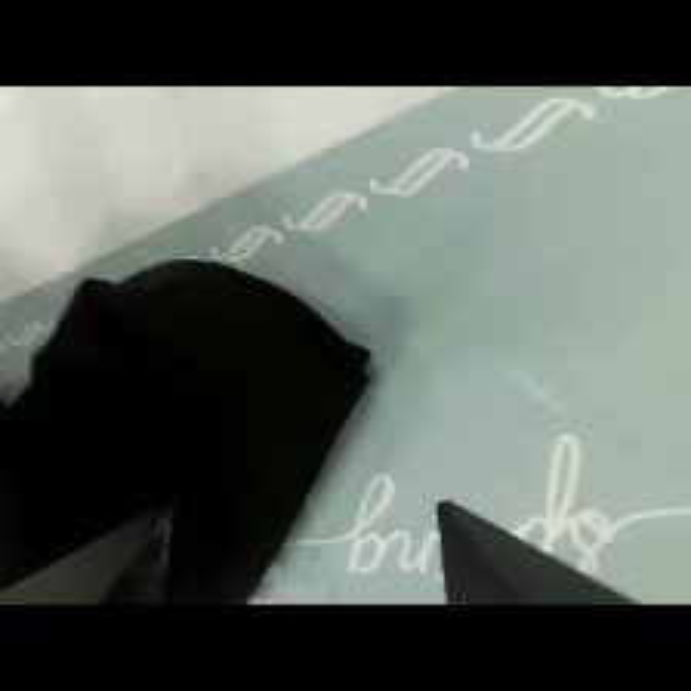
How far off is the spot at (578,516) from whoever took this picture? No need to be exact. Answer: 22 cm
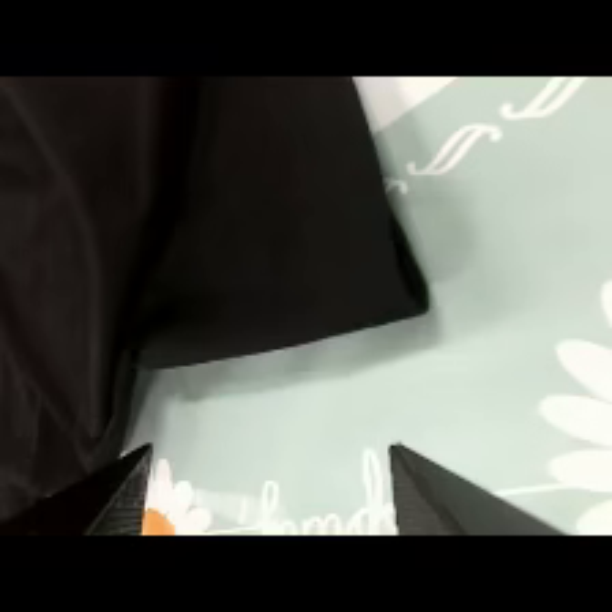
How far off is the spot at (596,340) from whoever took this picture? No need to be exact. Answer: 19 cm
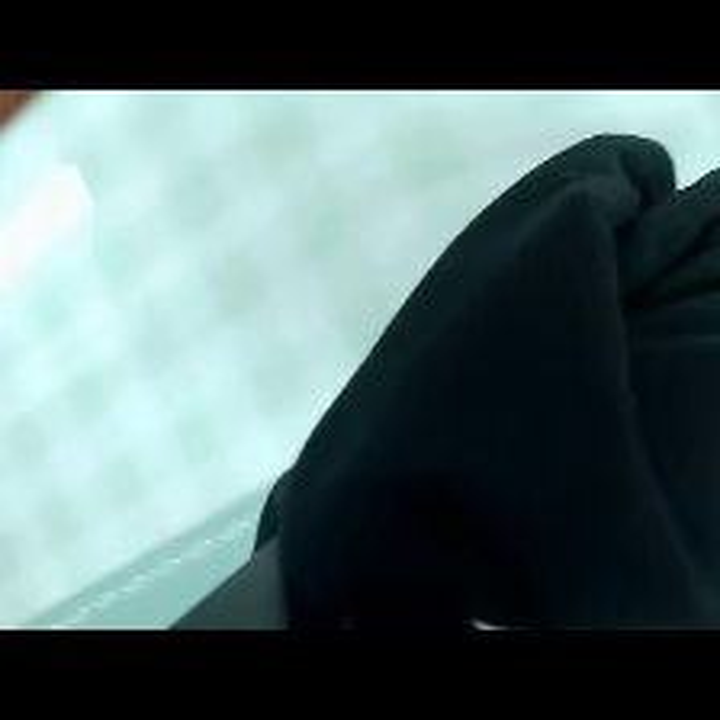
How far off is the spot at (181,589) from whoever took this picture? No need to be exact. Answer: 59 cm
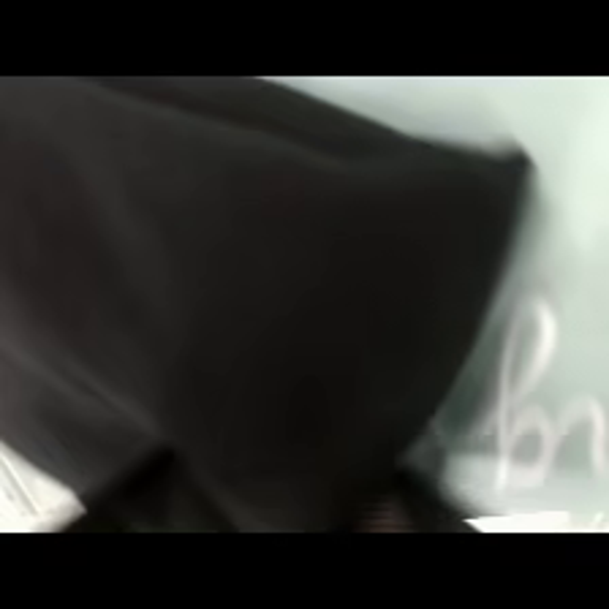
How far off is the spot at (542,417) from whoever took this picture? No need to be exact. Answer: 13 cm
